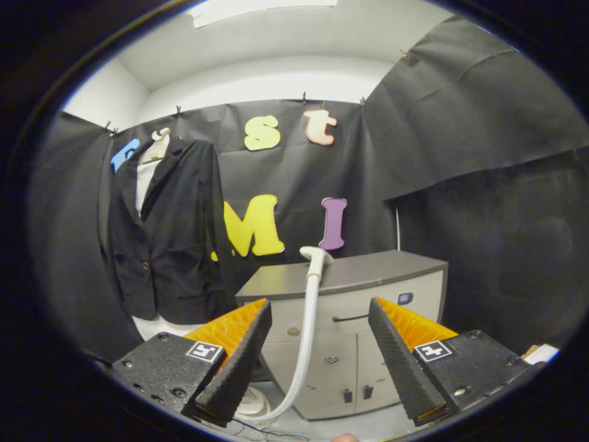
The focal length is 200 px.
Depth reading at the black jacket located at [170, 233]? ~45.5 centimeters
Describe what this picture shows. A gripper with two orange and black fingers faces a grey cabinet and a dark jacket on a hanger, with colourful letters on black sheeting behind them and a white hose-like object in front.
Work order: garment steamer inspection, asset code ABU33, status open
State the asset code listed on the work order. The asset code on the work order is ABU33.
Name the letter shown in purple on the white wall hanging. It's an I, but the hanging is black.
